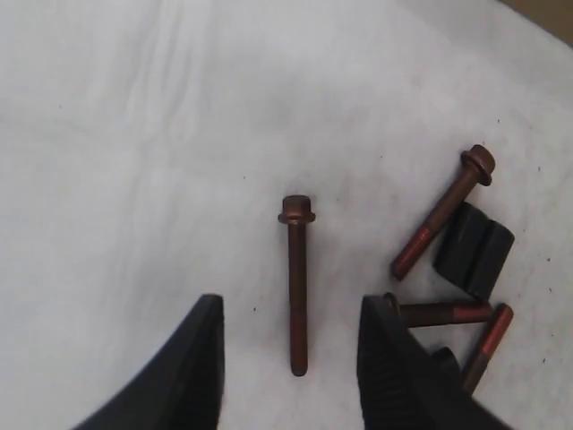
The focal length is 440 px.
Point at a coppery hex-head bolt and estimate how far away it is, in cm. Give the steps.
Pixel: (478, 163)
Edge pixels: (418, 260), (487, 150)
Span in the image = sqrt((487 - 418)**2 + (260 - 150)**2) = 130 px
True span ~ 6.3 cm
Depth = focal length * true span / span in the image = 440 * 6.3 / 130 = 21.3 cm
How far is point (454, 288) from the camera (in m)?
0.226
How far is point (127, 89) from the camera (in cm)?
20.0
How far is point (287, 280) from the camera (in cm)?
21.7
